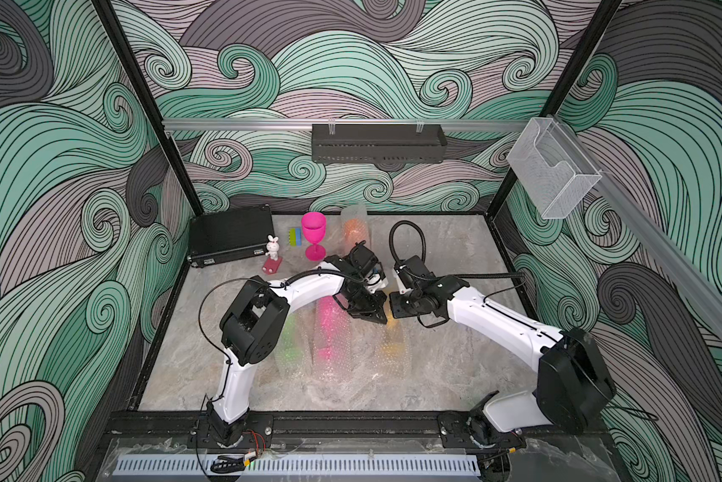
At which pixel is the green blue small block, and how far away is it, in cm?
(294, 235), 114.5 cm
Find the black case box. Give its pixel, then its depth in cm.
(246, 231), 117.7 cm
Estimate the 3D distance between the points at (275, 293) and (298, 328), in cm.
35.7
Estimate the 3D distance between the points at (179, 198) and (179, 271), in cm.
26.8
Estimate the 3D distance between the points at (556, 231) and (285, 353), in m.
0.87
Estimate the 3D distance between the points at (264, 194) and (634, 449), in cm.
127.9
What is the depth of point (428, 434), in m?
0.76
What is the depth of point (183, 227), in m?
1.15
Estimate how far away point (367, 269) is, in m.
0.77
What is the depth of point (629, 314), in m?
0.70
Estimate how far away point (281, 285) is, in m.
0.55
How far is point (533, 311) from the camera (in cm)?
101.1
